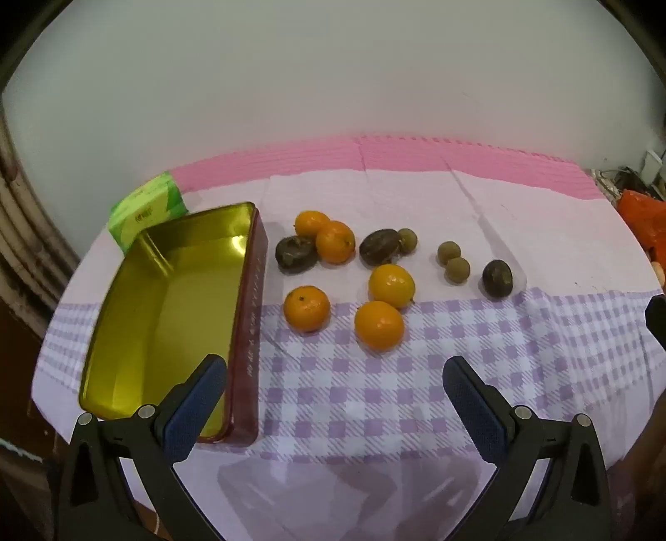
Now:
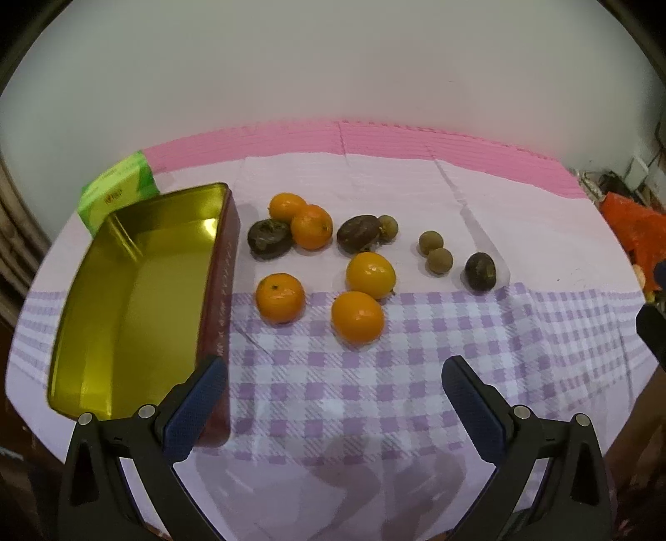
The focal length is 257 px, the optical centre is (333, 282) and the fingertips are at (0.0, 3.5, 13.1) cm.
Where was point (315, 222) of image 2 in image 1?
[339, 237]
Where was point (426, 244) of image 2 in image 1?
[445, 254]
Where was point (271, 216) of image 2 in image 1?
[297, 232]
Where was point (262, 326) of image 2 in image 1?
[290, 335]
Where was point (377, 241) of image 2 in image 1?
[398, 253]
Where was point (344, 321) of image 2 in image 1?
[366, 329]
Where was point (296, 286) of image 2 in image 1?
[322, 297]
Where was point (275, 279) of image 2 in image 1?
[302, 291]
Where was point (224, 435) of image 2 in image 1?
[251, 435]
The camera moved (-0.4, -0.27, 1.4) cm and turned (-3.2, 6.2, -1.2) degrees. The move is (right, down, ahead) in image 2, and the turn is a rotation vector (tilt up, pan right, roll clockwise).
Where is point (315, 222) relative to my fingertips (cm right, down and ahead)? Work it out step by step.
In image 1: (339, 237)
Lens distortion: small
With the camera's turn undone = (339, 237) rotated by (3.2, -6.2, 1.2) degrees = (312, 222)
Disparity in x = 312 - 315 = -3 px, too small to triangulate
Depth ≈ 22.0 cm
Right of the camera = (x - centre x) · depth / focal length = (315 - 333) · 22.0 / 257 = -1.5 cm
Down from the camera = (y - centre y) · depth / focal length = (222 - 282) · 22.0 / 257 = -5.1 cm
Offset = (right, down, depth) - fingertips = (-1.5, -5.1, 22.0) - (0.0, 3.5, 13.1) = (-1.5, -8.6, 8.9) cm
Would the fingertips close on that exact spot? no
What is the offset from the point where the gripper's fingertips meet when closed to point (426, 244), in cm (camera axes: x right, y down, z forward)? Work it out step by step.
In image 1: (445, 254)
Lens distortion: too large to triangulate
Depth ≈ 23.2 cm
Right of the camera ≈ 8.9 cm
Down from the camera ≈ -3.6 cm
Offset = (right, down, depth) - fingertips = (8.9, -3.6, 23.2) - (0.0, 3.5, 13.1) = (8.9, -7.1, 10.1) cm
Would the fingertips close on that exact spot? no
